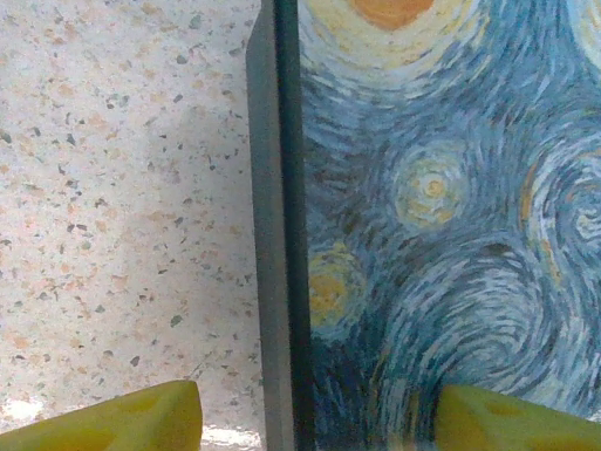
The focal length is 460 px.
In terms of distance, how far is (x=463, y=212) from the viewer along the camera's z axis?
0.267 ft

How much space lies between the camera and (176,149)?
0.466 feet

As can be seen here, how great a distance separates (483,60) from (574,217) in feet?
0.115

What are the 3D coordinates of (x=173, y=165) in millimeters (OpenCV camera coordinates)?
(-39, -18, 143)

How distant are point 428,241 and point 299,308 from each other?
2.6 centimetres

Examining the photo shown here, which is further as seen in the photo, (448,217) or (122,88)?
(122,88)

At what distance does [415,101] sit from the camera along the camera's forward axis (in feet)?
0.257

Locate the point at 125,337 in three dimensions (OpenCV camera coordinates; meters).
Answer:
(-0.057, 0.037, 0.148)

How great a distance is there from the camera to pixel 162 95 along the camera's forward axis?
0.139m

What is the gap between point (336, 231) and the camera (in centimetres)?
7.9

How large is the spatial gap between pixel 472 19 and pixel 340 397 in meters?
0.071

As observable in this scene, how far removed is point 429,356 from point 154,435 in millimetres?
51

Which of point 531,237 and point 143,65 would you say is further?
point 143,65

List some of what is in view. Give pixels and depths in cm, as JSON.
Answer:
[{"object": "table", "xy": [77, 171], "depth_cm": 13.8}, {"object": "box", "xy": [464, 253], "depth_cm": 8.3}]

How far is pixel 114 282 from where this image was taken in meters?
0.144

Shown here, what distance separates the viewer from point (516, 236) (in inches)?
3.33

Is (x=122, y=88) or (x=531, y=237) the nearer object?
(x=531, y=237)

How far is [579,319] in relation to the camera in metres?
0.091
